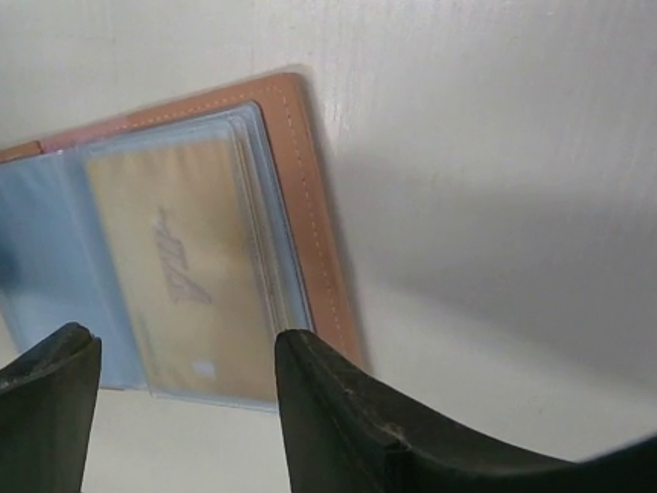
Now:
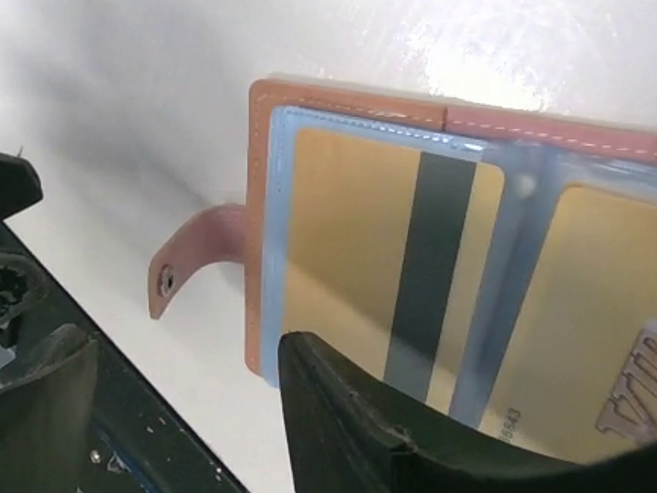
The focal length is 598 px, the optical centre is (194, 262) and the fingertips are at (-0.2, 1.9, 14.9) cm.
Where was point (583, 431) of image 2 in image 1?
[172, 309]
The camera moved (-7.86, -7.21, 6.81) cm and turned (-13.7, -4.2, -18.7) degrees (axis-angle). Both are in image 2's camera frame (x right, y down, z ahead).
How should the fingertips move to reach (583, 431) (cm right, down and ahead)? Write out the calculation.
In image 1: (172, 309)
Lens distortion: small
Without the rotation = (172, 309) rotated by (13.7, 4.2, 18.7) degrees = (225, 165)
Shift in x = 225 - 583 = -358 px
Pixels from centre = 225 - 194 = 31 px
Depth = (focal length * move right - pixels from centre * move ahead) / shift = (598 * (-7.86) - 31 * 6.81) / (-358) = (-4700.28 - 211.11) / (-358) = -4911.39 / (-358) = 13.7 cm
Right of the camera = (x - centre x) * depth / focal length = (583 - 194) * 13.7 / 598 = 8.9 cm
Down from the camera = (y - centre y) * depth / focal length = (431 - 262) * 13.7 / 598 = 3.9 cm
From the fingertips = (right, down, depth) - fingertips = (8.9, 3.9, 13.7) - (-0.2, 1.9, 14.9) = (9.1, 2.0, -1.2) cm
Would closing now pinch that exact spot? no
